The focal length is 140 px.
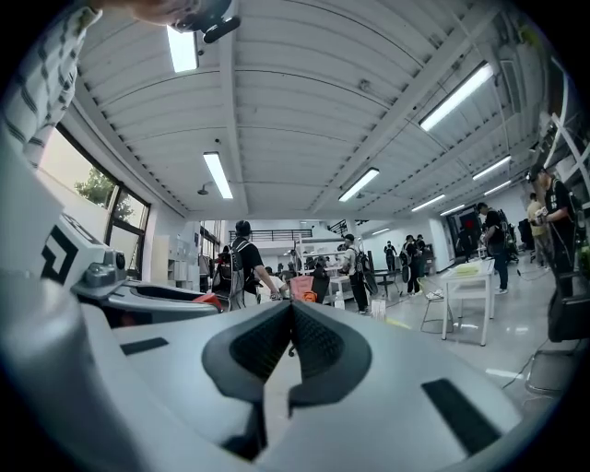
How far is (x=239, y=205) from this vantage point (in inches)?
144.16

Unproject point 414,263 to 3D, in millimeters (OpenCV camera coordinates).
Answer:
(3133, 774, 2963)

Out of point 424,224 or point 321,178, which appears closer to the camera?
point 321,178

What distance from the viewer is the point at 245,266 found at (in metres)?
1.23

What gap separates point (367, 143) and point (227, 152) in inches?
85.53

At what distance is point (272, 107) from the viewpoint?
1.29 metres

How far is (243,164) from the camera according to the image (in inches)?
86.89

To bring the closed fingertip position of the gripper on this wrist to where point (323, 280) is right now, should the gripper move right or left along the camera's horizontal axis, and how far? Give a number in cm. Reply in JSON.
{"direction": "right", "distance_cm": 40.2}

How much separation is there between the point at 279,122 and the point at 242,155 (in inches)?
32.42

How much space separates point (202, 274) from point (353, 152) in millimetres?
5381

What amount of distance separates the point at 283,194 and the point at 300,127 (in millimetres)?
1814

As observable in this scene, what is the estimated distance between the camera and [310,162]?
2.33 m

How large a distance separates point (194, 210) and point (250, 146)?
2998 millimetres

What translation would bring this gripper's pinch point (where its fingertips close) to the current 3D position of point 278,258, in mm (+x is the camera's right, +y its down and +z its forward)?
(-556, 823, 4731)

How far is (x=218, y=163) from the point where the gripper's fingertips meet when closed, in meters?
2.09

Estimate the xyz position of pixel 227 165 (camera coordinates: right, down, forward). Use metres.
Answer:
(-1.181, -1.194, 2.159)

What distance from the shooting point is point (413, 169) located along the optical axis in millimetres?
2420

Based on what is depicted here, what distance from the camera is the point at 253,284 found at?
125.8 cm

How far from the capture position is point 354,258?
8.409 feet

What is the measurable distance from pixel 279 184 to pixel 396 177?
9.120 ft

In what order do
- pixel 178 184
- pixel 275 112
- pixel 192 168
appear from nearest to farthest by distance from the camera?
1. pixel 275 112
2. pixel 192 168
3. pixel 178 184

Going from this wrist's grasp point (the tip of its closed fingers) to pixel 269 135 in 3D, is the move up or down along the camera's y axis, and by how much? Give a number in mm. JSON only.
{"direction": "up", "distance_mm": 1429}

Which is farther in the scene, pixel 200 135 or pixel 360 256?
pixel 360 256

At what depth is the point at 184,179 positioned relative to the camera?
7.443 ft

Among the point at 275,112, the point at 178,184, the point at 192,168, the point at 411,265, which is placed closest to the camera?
the point at 275,112

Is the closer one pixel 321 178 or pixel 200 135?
pixel 200 135

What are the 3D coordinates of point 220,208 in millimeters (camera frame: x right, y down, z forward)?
(-2157, -726, 3755)
